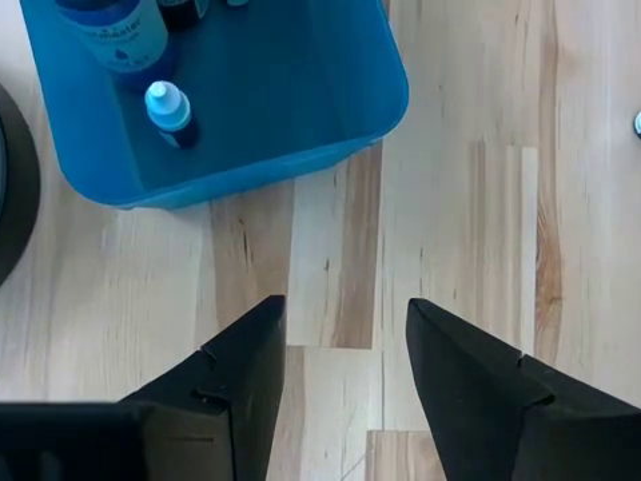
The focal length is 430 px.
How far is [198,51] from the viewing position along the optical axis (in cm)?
22.3

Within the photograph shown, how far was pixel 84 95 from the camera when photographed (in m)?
0.173

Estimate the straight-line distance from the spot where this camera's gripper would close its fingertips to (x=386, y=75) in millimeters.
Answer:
105

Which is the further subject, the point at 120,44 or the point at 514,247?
the point at 514,247

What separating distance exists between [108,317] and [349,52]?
0.558ft

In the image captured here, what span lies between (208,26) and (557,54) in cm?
19.5

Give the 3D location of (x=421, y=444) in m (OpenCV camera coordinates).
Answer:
(0.051, 0.103, 0.217)

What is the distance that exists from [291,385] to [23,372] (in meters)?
0.126

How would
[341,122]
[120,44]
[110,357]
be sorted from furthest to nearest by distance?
[341,122] > [110,357] > [120,44]

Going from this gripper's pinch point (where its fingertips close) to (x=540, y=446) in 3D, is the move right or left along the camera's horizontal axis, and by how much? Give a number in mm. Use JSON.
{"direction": "right", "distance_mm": 21}

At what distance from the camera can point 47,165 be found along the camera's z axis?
21.0 cm

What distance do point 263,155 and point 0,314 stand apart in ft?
0.481

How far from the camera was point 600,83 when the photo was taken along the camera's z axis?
248mm

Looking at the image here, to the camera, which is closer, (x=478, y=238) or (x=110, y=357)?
(x=110, y=357)

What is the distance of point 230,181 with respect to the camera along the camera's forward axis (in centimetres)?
17.0

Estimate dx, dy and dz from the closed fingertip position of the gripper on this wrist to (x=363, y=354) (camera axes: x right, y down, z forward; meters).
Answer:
(0.013, 0.038, 0.109)

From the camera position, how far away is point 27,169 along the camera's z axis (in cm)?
19.7

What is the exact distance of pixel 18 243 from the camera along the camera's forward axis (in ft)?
0.652

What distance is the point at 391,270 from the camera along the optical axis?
0.224 meters

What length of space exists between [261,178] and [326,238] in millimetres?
50

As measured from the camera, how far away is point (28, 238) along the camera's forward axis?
205mm

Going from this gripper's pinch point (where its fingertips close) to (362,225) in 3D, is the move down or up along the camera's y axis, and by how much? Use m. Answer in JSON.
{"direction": "up", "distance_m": 0.028}

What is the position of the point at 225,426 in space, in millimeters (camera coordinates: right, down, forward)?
(-12, 22, 51)

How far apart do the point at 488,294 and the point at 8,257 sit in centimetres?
23.6

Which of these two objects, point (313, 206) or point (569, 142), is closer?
point (313, 206)

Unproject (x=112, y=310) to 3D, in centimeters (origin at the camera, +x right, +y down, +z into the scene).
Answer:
(-10.0, 3.4, 20.6)

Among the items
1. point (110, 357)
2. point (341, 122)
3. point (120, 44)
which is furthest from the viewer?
point (341, 122)
